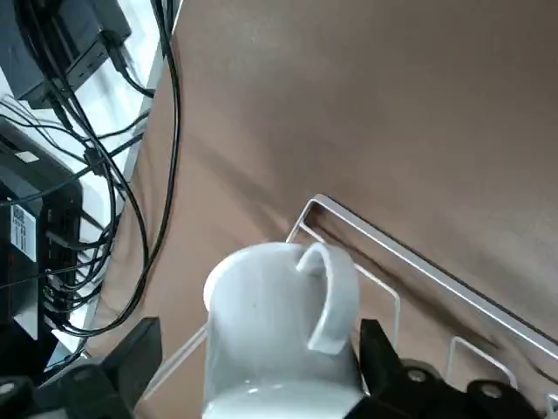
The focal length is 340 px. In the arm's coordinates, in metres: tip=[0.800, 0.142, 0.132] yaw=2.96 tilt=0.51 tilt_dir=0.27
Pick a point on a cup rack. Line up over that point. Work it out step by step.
Cup rack: at (469, 296)
Going straight down, the gripper lands at: (262, 324)
Gap right in the picture ~ 0.092 m
Gap up in the picture ~ -0.039 m, after correcting for the viewing angle (in raw pixels, the point is above the landing spot)
Picture right, in the arm's axes = (cos(yaw), sin(yaw)) = (cos(2.96), sin(2.96)) = (-0.984, 0.181)
Picture up, in the arm's axes = (-sin(yaw), cos(yaw)) = (-0.181, -0.984)
Move = gap right * picture right + gap up * picture up = 0.092 * (-0.984, 0.181) + (-0.039) * (-0.181, -0.984) = (-0.083, 0.055) m
Target = tip + move = (0.800, 0.142) + (-0.083, 0.055) = (0.717, 0.197) m
Distance to move = sqrt((-0.083)**2 + 0.055**2) = 0.100 m
Lined up already (within 0.02 m)? 0.100 >= 0.02, so no
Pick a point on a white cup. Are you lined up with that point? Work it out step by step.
White cup: at (282, 300)
Going straight down, the gripper lands at: (262, 324)
Gap right in the picture ~ 0.011 m
Gap up in the picture ~ 0.017 m
Picture right, in the arm's axes = (cos(yaw), sin(yaw)) = (cos(2.96), sin(2.96)) = (-0.984, 0.181)
Picture up, in the arm's axes = (-sin(yaw), cos(yaw)) = (-0.181, -0.984)
Move = gap right * picture right + gap up * picture up = 0.011 * (-0.984, 0.181) + 0.017 * (-0.181, -0.984) = (-0.014, -0.015) m
Target = tip + move = (0.800, 0.142) + (-0.014, -0.015) = (0.786, 0.127) m
Distance to move = sqrt((-0.014)**2 + (-0.015)**2) = 0.021 m
Lined up (within 0.02 m)? 0.021 >= 0.02, so no
